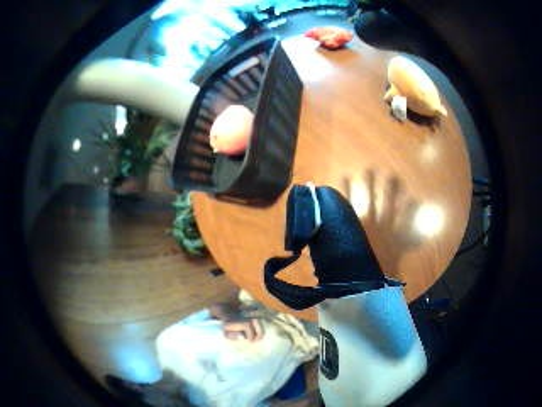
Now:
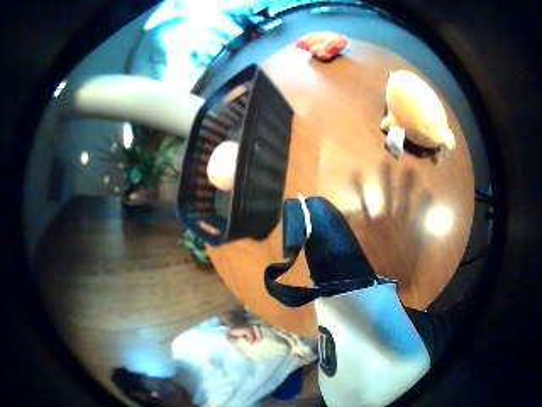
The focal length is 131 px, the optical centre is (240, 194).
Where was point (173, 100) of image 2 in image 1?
[172, 86]
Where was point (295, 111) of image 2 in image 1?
[304, 86]
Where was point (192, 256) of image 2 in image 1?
[180, 247]
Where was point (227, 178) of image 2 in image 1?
[234, 141]
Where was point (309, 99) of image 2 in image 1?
[317, 77]
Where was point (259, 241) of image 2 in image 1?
[265, 212]
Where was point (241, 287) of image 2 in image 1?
[240, 269]
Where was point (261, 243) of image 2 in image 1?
[267, 214]
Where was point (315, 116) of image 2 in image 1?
[323, 91]
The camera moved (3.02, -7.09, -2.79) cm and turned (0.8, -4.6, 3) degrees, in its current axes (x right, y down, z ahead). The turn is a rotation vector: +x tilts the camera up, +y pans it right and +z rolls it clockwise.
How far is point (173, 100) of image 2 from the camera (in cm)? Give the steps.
Same point in image 1: (172, 86)
Lens distortion: too large to triangulate
Depth by eye ≈ 112.8 cm
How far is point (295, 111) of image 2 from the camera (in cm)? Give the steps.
Same point in image 1: (304, 86)
Lens distortion: too large to triangulate
Depth by eye ≈ 25.0 cm
